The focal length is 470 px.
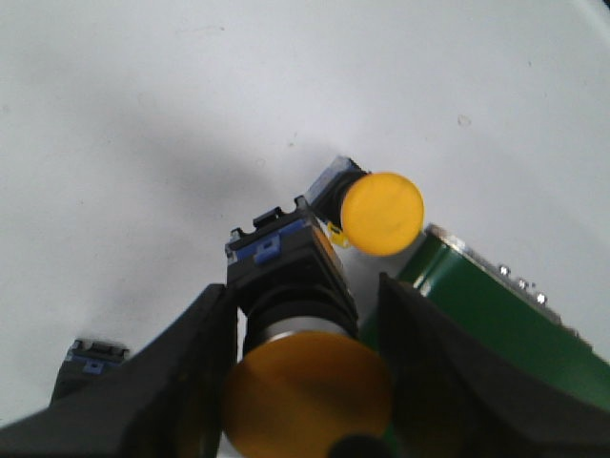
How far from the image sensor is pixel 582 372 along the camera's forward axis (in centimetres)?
24.7

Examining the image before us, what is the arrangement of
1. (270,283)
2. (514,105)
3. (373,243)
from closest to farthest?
(270,283) < (373,243) < (514,105)

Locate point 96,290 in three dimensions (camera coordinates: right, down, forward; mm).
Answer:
(-113, 45, 254)

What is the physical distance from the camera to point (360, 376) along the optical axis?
0.342ft

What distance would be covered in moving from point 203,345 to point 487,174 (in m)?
0.248

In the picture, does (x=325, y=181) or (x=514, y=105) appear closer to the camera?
(x=325, y=181)

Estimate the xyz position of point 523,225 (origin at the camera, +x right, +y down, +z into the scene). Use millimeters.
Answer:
(142, 12, 307)

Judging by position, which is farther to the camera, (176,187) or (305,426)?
(176,187)

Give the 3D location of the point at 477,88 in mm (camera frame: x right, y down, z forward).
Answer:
(104, -72, 285)

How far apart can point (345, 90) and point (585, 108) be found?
0.162m

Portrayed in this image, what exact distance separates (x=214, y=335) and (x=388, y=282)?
0.049 metres

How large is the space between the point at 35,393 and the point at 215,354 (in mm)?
211

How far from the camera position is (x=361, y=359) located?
10.4 cm

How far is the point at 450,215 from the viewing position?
29.4cm

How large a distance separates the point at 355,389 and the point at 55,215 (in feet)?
0.660

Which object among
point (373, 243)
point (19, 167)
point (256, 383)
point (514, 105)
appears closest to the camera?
point (256, 383)

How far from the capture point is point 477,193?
0.970 ft

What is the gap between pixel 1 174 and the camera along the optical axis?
23.5 centimetres

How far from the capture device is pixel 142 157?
0.816 feet

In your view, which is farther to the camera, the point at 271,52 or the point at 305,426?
the point at 271,52

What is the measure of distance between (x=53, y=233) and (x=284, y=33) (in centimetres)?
16.1

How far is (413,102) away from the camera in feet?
0.909

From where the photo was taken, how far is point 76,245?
24.8 cm
